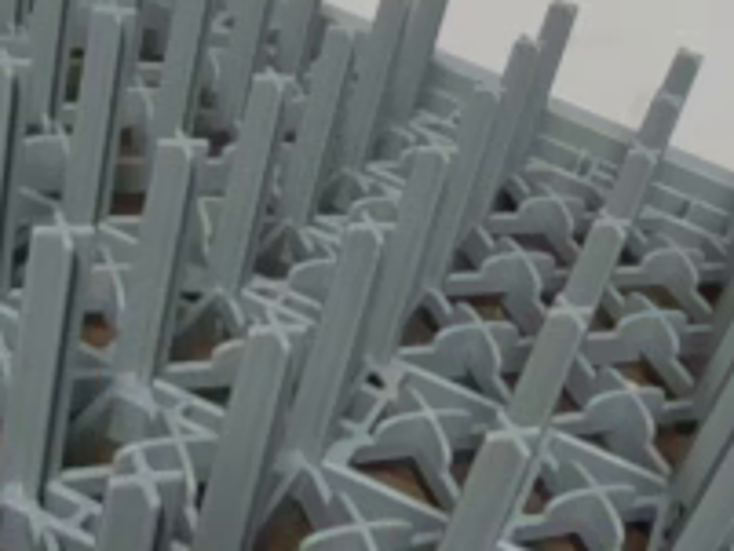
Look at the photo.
<question>depth of pixel (147, 264)
(in meters) Leave out the unit.</question>
<answer>0.324</answer>
<question>Quick one: pixel (23, 366) or pixel (352, 133), which is farther out from the camera?</question>
<answer>pixel (352, 133)</answer>
<question>What's the as-the-crow-flies distance from pixel (319, 421) to pixel (147, 264)? (in meters) Leave out the unit.</question>
<answer>0.063</answer>
<question>What is the true 3D distance from pixel (688, 176) to pixel (673, 38)? (in meters) Leave out the unit.</question>
<answer>0.097</answer>
<question>Give an estimate of the distance between pixel (23, 366) and pixel (341, 297). (in meters) Leave out the unit.</question>
<answer>0.078</answer>
<question>Is pixel (688, 176) nearer to the point the photo was taken from than pixel (319, 421)?</question>
<answer>No.</answer>
